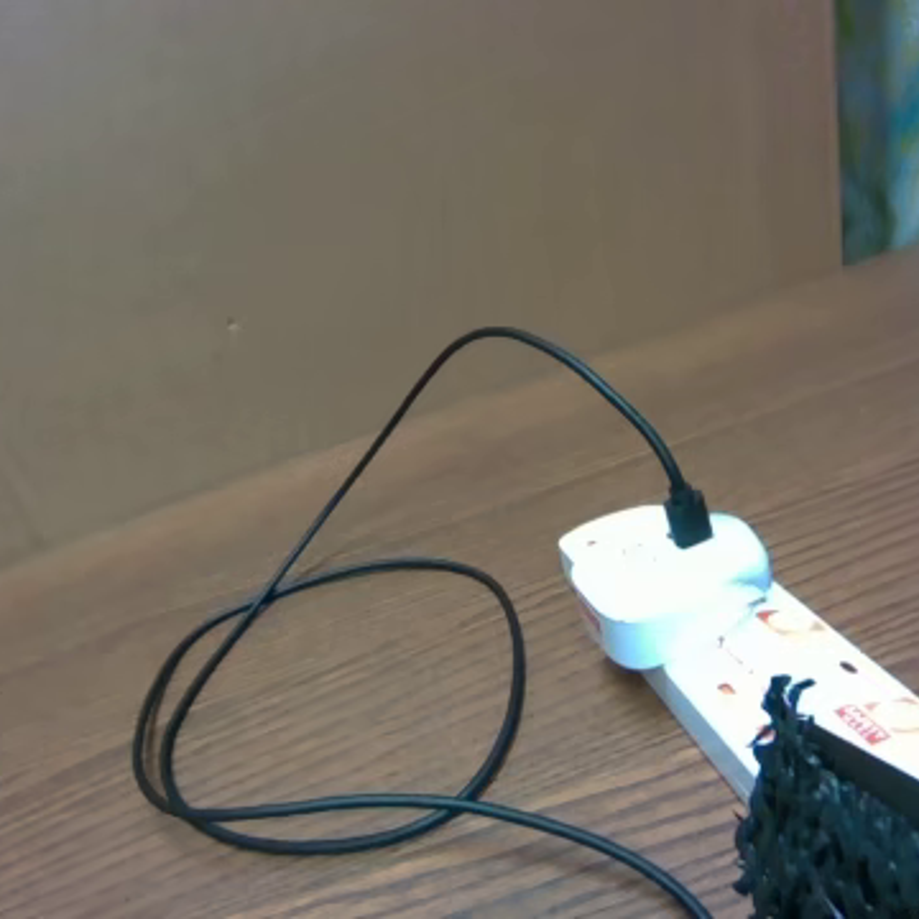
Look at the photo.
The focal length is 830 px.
<question>Along the approach axis only, how far from the fingertips to the white adapter seen at 695,624? Measure in centimeters. No need to be exact. Return JSON.</question>
<answer>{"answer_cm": 17}</answer>
<question>For the white adapter seen at 695,624, what's the left/right correction for the gripper? Measure in centimeters. No need to be exact. Return JSON. Positive means right.</question>
<answer>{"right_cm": 12}</answer>
